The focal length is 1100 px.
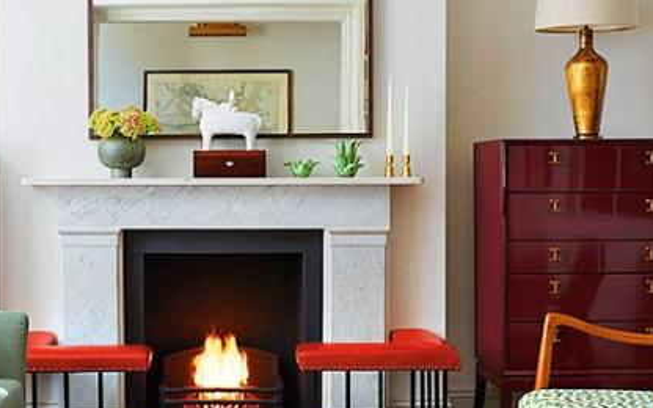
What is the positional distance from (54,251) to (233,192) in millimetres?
796

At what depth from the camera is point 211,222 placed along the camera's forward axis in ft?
14.4

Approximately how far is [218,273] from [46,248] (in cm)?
76

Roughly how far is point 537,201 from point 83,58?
191 cm

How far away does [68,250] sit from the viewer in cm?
435

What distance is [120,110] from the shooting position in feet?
14.7

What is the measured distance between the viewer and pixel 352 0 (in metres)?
4.56

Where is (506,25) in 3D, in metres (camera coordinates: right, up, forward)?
(0.78, 0.78, 4.89)

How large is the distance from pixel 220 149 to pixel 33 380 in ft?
3.87

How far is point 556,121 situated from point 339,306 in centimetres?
132

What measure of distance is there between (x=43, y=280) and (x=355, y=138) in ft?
4.67

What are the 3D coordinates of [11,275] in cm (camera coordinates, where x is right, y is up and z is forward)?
(-130, -30, 448)

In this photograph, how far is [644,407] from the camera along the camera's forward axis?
3.37 meters

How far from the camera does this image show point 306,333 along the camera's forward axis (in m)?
4.50

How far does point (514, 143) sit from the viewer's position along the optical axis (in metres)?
4.35

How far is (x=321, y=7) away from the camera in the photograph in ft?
15.0

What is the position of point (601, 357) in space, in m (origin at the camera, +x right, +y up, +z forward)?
(1.07, -0.60, 4.41)

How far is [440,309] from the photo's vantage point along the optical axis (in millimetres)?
4619
